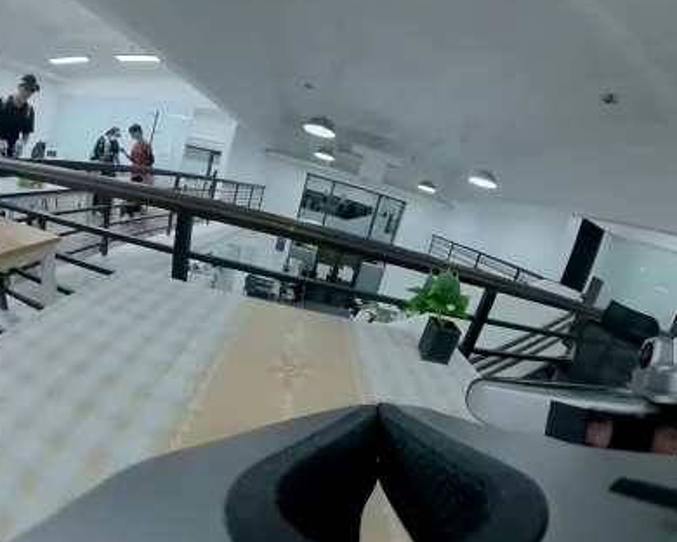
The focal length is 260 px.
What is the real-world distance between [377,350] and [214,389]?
17.96 inches

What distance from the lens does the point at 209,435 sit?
1.159 feet

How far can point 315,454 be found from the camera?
0.072 m

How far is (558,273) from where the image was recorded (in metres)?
3.930

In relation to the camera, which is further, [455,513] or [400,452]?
[400,452]

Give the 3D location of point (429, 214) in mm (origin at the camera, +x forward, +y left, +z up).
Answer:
(6651, -2418, 1536)

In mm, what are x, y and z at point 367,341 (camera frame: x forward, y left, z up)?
(778, -85, -215)

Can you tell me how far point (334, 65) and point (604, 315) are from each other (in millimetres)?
4487

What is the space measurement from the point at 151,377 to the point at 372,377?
0.471m

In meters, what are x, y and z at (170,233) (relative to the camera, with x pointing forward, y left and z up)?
(3.424, 2.354, 0.521)

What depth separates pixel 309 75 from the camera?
148.62 inches

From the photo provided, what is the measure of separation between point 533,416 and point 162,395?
1.714 feet

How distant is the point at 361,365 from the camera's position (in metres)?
0.648

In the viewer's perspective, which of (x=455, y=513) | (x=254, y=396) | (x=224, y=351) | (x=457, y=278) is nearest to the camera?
(x=455, y=513)

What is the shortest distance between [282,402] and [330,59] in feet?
14.572

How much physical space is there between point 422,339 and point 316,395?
1.406 feet

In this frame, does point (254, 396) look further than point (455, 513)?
Yes

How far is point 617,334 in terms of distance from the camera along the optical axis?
3.112 feet

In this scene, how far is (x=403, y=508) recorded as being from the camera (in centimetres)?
8.0

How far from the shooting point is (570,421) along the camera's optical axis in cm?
8.9

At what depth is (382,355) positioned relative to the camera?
721 millimetres

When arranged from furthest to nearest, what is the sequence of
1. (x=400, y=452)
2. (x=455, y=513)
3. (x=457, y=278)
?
1. (x=457, y=278)
2. (x=400, y=452)
3. (x=455, y=513)

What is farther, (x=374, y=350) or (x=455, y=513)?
(x=374, y=350)
